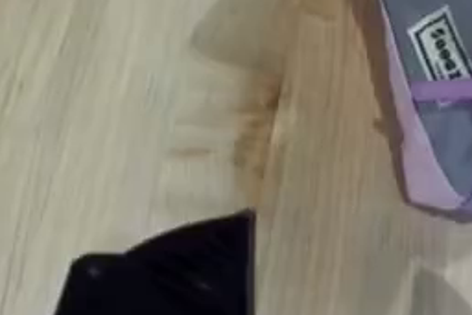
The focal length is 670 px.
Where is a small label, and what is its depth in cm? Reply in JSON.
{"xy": [445, 61], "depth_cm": 28.6}
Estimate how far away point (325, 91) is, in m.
0.33
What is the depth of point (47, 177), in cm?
29.5
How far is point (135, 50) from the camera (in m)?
0.32
